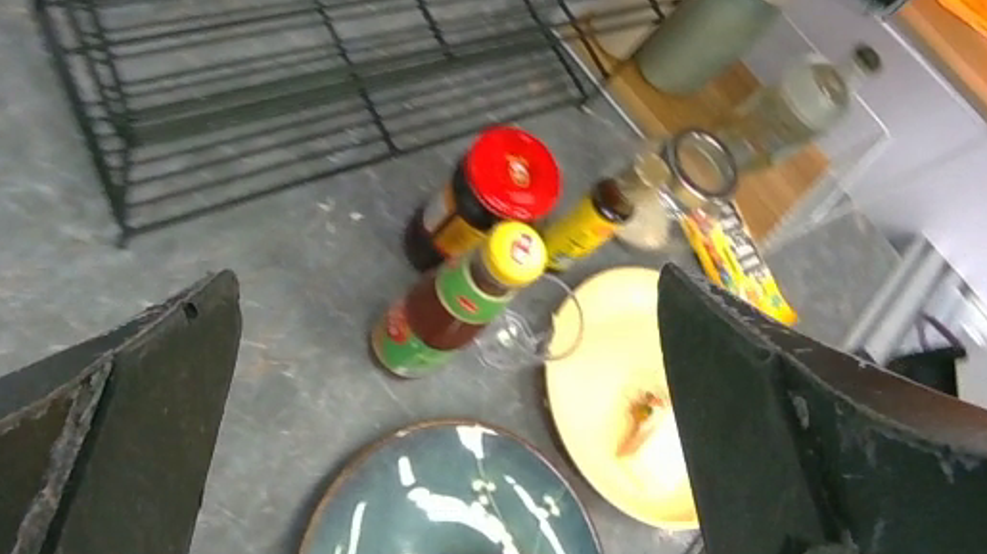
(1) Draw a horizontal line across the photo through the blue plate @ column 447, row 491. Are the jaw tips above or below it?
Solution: Above
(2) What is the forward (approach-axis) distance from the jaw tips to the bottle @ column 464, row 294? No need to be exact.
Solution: About 14 centimetres
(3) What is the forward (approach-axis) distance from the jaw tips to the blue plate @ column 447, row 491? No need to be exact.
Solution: About 9 centimetres
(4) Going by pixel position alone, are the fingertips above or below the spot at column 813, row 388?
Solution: Above
